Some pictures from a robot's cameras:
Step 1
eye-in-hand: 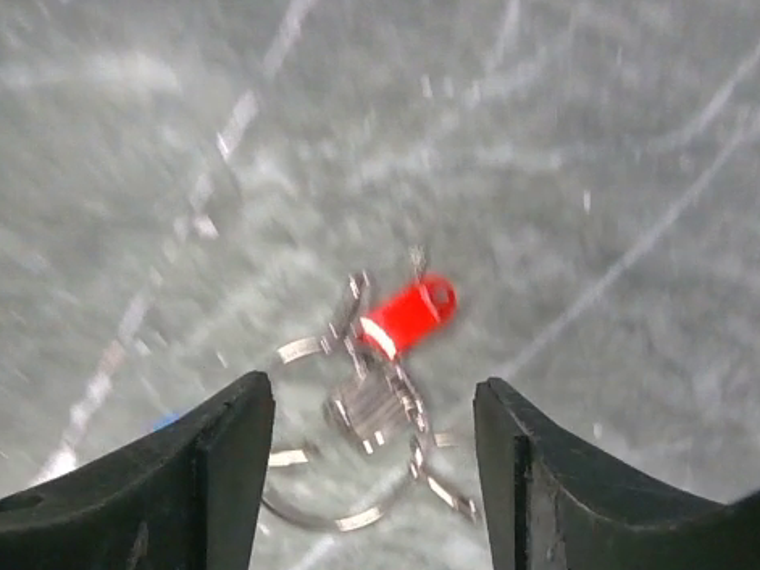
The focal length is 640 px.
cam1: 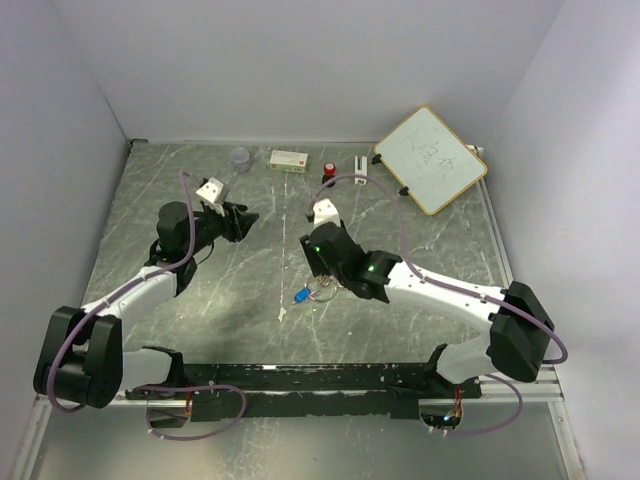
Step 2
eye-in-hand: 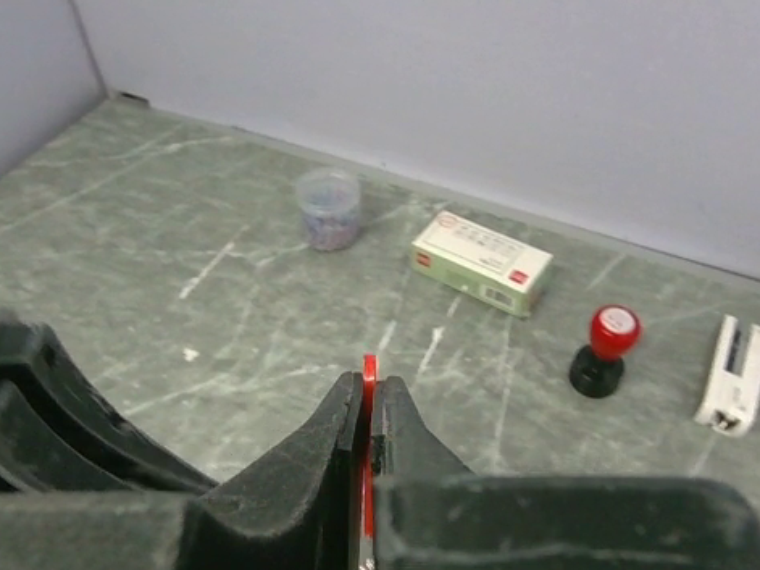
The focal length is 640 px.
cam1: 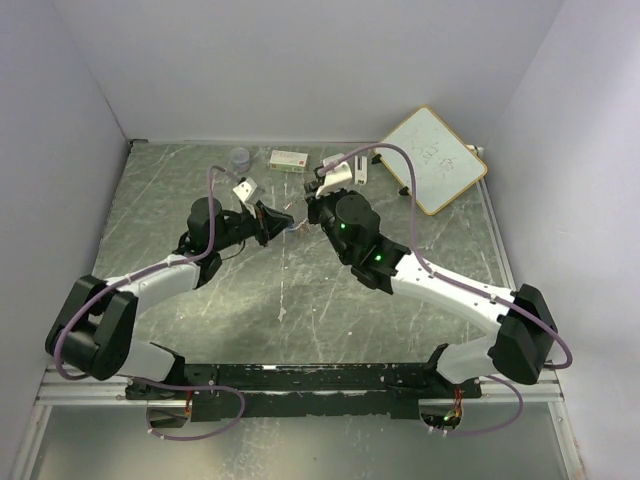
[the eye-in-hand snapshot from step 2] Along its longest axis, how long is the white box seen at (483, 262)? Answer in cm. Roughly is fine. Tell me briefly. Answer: Roughly 12 cm at its longest.
